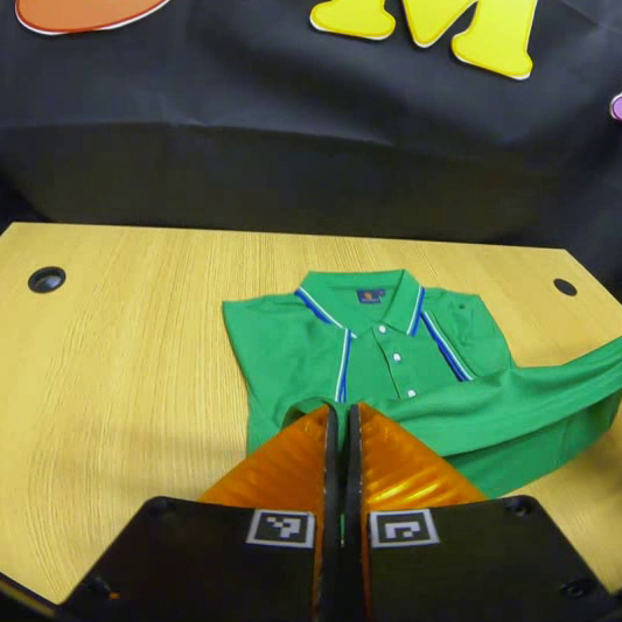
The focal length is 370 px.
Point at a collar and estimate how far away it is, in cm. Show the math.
Pixel: (330, 287)
Edges: (299, 296), (421, 302)
Apparent span = √((421 - 299)² + (302 - 296)²) = 122 px
True span ≈ 15.1 cm
Distance from the camera = focal length × true span / apparent span = 370 × 15.1 / 122 = 45.8 cm
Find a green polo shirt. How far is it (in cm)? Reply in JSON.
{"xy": [382, 340], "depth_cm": 38.4}
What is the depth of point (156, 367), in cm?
29.6
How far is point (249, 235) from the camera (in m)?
0.522
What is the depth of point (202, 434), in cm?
25.2
